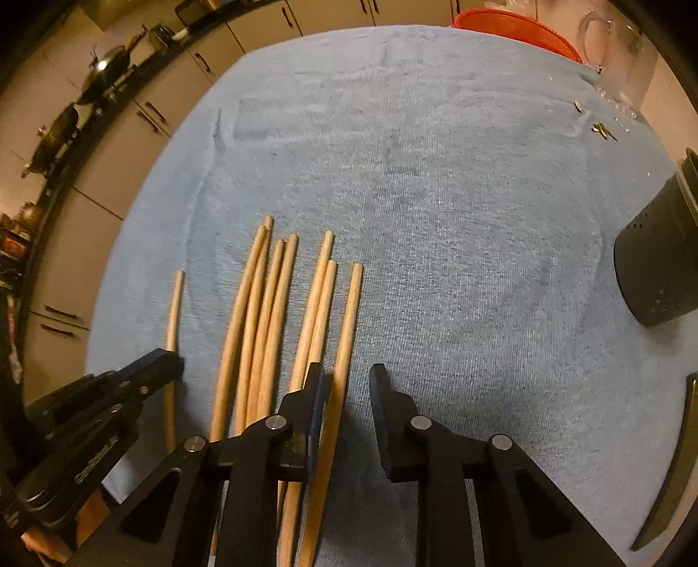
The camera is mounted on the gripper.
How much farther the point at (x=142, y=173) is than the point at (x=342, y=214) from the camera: 52.7 cm.
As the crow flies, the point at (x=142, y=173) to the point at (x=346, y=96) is 92.0 cm.
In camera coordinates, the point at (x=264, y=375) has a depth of 13.4 cm.
